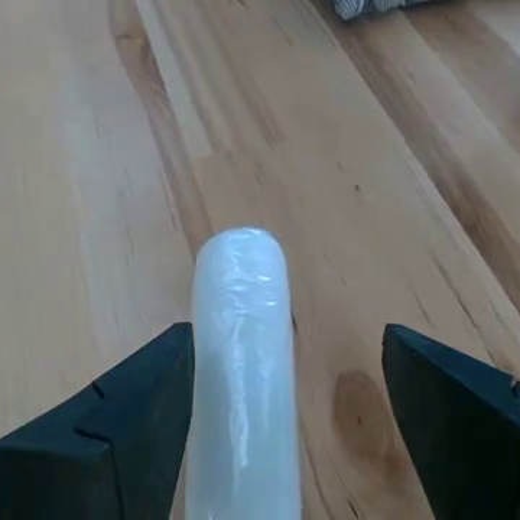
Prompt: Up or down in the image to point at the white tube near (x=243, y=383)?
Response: Down

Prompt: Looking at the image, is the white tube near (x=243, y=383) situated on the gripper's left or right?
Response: Left

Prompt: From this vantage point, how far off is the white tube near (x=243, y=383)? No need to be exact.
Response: 0.11 meters

